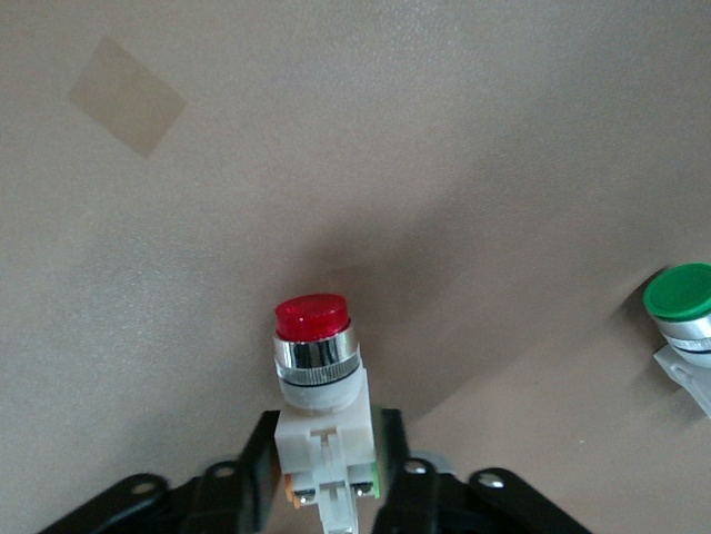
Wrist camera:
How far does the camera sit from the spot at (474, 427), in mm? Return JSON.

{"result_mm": 171}

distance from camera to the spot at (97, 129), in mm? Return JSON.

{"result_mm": 136}

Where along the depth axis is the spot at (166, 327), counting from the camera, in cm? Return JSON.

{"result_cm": 15.5}

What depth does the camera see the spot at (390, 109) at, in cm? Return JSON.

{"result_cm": 13.8}

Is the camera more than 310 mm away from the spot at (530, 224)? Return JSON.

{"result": false}

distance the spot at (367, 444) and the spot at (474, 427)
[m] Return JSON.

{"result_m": 0.060}

